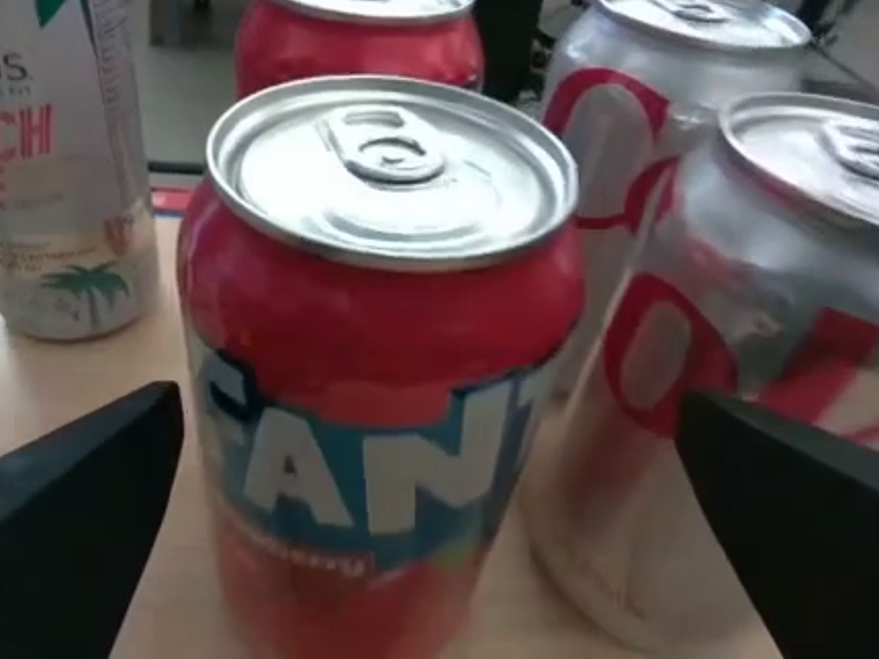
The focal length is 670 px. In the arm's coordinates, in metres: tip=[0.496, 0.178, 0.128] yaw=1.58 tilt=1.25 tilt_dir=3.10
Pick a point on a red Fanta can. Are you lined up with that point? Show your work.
Red Fanta can: pixel (377, 350)
Spot straight below the gripper: (433, 412)
Error right in the picture ~ -0.013 m
Error up in the picture ~ -0.012 m, after correcting for the viewing angle (in raw pixels, the point is above the landing spot)
Picture right, in the arm's axes = (cos(yaw), sin(yaw)) = (cos(1.58), sin(1.58)) = (-0.009, 1.000)
Picture up, in the arm's axes = (-sin(yaw), cos(yaw)) = (-1.000, -0.009)
Move = error right * picture right + error up * picture up = -0.013 * (-0.009, 1.000) + (-0.012) * (-1.000, -0.009) = (0.012, -0.013) m
Goal = tip + move = (0.496, 0.178) + (0.012, -0.013) = (0.508, 0.165) m
Distance to move = sqrt(0.012**2 + (-0.013)**2) = 0.018 m
Lined up (within 0.02 m)? 0.018 < 0.02, so yes
